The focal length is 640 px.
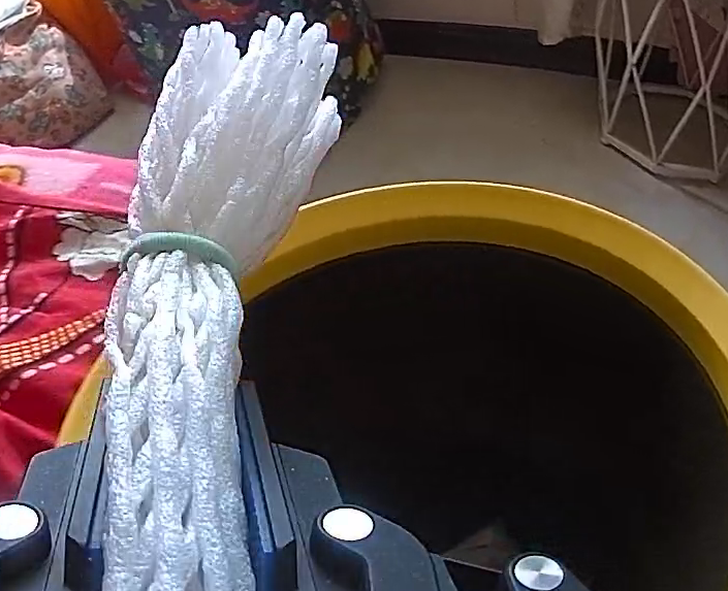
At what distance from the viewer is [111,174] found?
38.1 cm

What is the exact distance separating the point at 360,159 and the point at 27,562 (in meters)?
1.204

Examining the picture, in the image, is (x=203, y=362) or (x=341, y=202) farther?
(x=341, y=202)

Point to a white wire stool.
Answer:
[679,52]

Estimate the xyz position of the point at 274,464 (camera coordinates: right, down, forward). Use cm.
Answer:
(-1.2, 2.4, 8.7)

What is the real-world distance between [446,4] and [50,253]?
127.9 cm

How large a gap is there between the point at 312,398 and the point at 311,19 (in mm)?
993

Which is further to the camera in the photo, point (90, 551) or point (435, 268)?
point (435, 268)

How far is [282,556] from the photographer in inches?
2.89

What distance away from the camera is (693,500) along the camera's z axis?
8.97 inches

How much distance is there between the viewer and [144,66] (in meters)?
1.246

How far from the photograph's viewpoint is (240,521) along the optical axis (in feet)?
0.256

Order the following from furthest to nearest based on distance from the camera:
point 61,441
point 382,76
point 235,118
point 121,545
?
point 382,76, point 61,441, point 235,118, point 121,545

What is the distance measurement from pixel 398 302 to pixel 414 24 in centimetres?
128.8

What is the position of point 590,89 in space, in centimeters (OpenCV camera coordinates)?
(53.0, -43.5, 130.8)

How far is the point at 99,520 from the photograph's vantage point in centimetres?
7.5

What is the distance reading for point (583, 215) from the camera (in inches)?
10.77

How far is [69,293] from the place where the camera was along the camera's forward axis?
29.3 centimetres
